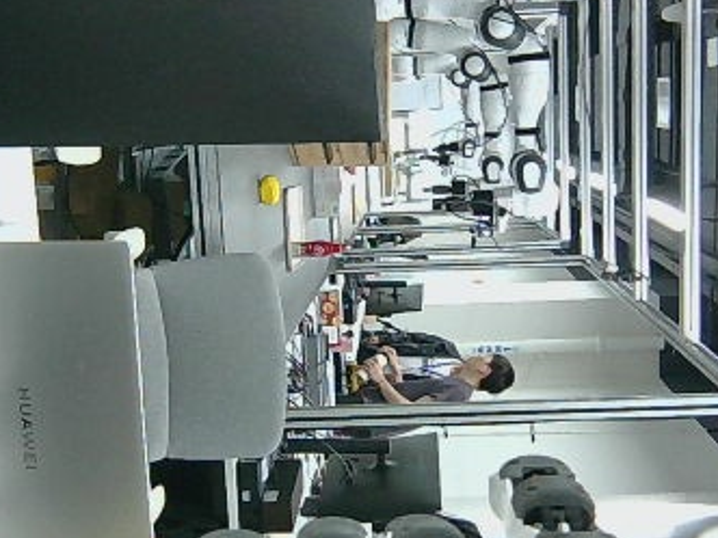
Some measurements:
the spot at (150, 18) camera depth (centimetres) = 68.4
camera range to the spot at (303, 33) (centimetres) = 68.8
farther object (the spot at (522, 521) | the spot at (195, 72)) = spot at (195, 72)
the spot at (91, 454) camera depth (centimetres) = 81.0
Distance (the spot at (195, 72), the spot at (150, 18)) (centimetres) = 5.0
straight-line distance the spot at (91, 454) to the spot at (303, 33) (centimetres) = 37.9
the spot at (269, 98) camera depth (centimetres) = 72.9
